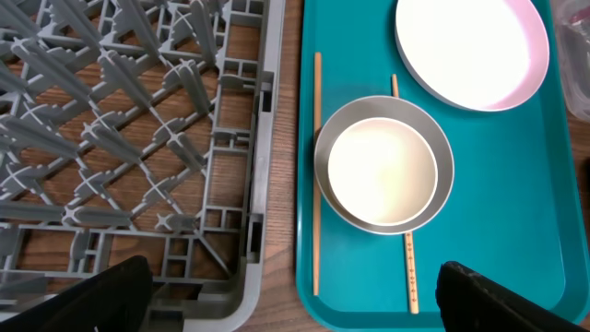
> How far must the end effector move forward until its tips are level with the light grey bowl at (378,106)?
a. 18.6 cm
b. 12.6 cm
a
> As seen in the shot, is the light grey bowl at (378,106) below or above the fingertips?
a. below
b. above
b
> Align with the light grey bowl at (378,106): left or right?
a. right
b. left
a
